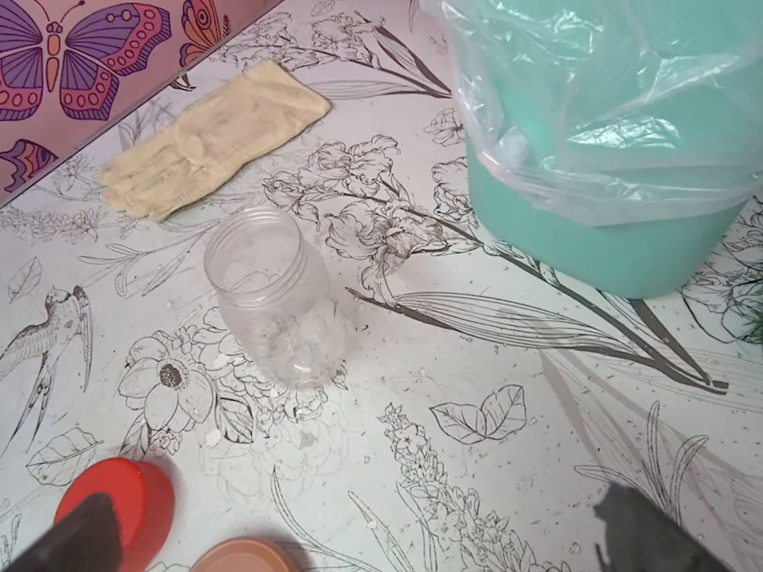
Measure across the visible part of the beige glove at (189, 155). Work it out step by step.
True size ≈ 24.3 cm
Opposite edges: (113, 207), (299, 83)
Apparent size = √((299 − 113)² + (207 − 83)²) = 224 px
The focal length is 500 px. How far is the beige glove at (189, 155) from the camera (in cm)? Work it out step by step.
Depth = focal length × true size ÷ apparent size = 500 × 24.3 ÷ 224 = 54.2 cm
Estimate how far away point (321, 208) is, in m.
0.480
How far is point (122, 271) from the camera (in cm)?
47.7
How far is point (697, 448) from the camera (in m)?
0.312
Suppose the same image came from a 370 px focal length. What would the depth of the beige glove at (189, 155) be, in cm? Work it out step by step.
Depth = focal length × true size ÷ apparent size = 370 × 24.3 ÷ 224 = 40.1 cm
